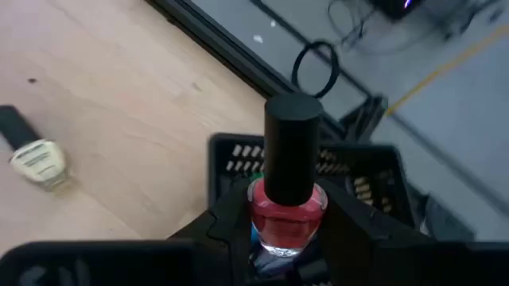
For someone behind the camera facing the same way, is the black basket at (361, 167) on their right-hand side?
yes

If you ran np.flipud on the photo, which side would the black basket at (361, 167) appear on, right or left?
right

